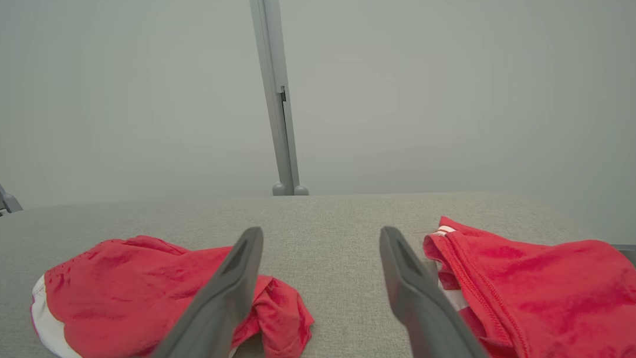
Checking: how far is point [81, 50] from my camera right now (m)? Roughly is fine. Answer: The range from the camera to point [81, 50] is 0.72 m.
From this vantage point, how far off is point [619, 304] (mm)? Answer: From where the picture was taken, point [619, 304] is about 247 mm away.
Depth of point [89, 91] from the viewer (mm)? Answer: Point [89, 91] lies at roughly 768 mm from the camera.
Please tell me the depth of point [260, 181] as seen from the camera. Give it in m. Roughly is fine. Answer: The range from the camera to point [260, 181] is 0.84 m.
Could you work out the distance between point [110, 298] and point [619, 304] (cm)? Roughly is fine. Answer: Measured point to point, point [110, 298] and point [619, 304] are 47 cm apart.
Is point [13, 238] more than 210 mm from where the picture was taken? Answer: Yes
